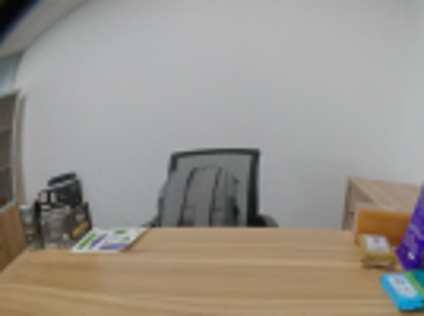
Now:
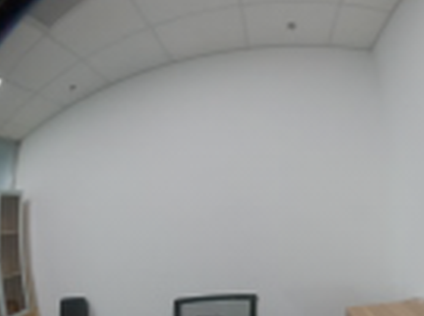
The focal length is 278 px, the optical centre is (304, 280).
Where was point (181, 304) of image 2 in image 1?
[178, 158]
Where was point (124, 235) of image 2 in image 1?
[123, 103]
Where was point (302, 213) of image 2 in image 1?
[313, 85]
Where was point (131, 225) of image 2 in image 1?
[131, 93]
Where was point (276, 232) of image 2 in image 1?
[284, 99]
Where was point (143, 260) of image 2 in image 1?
[140, 125]
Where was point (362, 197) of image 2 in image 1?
[376, 82]
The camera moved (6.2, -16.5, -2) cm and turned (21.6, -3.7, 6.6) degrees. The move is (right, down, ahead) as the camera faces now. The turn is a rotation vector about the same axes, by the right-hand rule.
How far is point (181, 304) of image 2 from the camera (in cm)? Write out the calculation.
In image 1: (178, 158)
Lens distortion: too large to triangulate
Depth by eye ≈ 121.6 cm
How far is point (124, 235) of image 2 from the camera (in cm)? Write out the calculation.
In image 1: (123, 103)
Lens distortion: too large to triangulate
Depth by eye ≈ 157.3 cm
